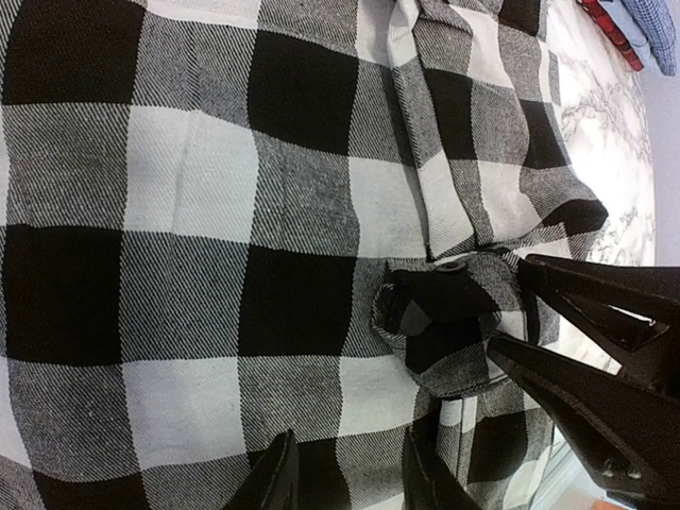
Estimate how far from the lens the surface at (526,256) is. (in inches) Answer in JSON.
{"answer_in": 4.9}
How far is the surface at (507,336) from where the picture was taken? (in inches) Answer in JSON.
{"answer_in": 4.4}
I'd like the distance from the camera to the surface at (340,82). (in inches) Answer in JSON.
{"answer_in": 4.8}
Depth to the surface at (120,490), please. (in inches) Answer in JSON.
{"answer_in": 3.3}
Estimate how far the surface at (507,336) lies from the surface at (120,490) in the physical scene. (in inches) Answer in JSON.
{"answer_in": 5.5}
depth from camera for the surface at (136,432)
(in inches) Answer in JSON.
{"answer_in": 3.5}
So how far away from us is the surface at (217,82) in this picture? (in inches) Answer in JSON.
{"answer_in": 3.9}
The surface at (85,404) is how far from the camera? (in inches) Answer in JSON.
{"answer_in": 3.1}
